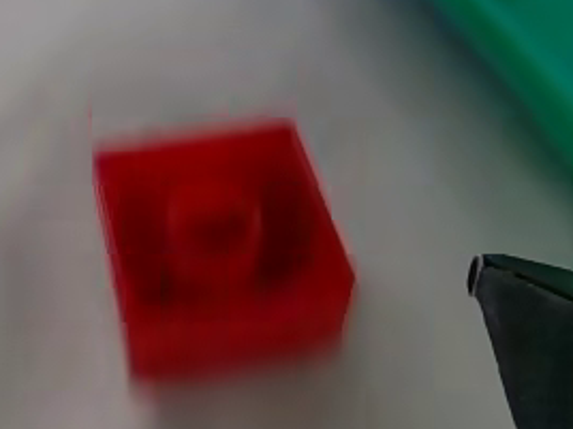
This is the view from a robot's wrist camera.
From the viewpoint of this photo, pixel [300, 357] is 12 cm away.
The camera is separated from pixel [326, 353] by 12 cm.
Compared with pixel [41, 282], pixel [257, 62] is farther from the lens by 3 cm.
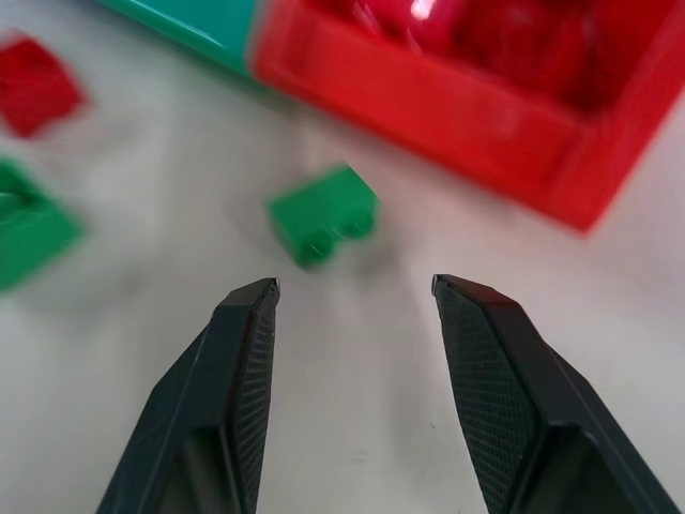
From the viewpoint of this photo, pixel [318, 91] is 12 cm away.
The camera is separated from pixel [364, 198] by 12 cm.
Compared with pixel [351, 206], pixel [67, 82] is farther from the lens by 2 cm.
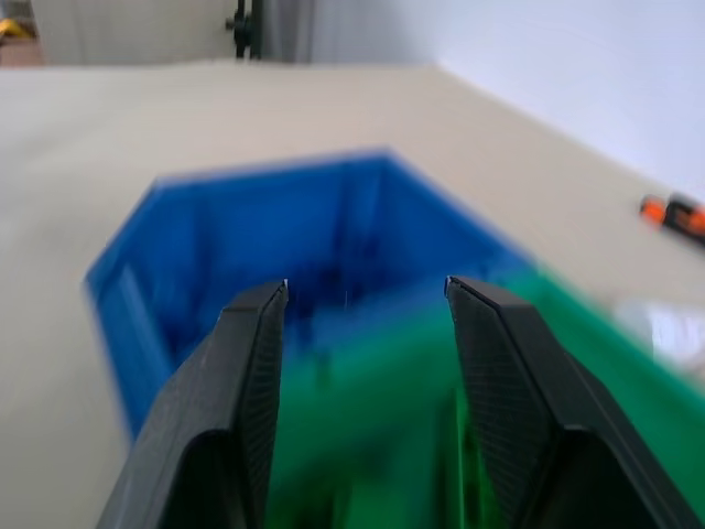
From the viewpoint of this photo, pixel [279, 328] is 9 cm away.
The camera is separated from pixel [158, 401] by 6 cm.
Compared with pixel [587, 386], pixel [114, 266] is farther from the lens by 14 cm.
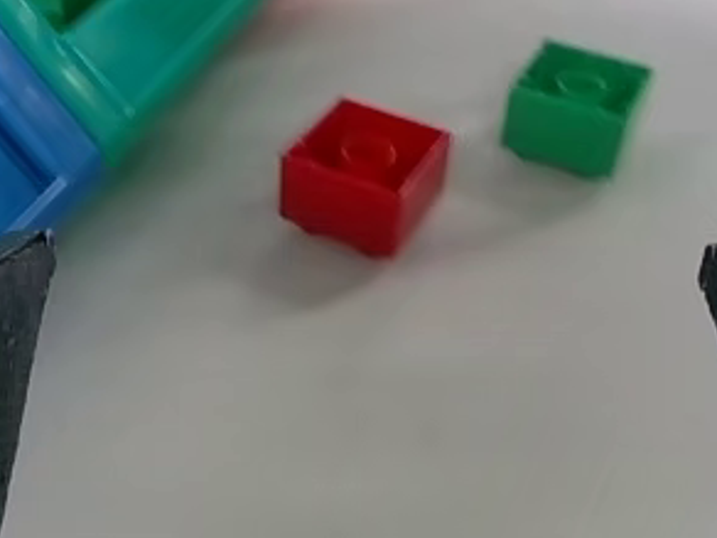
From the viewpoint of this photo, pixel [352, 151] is 22 cm away.
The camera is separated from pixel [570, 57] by 25 cm.
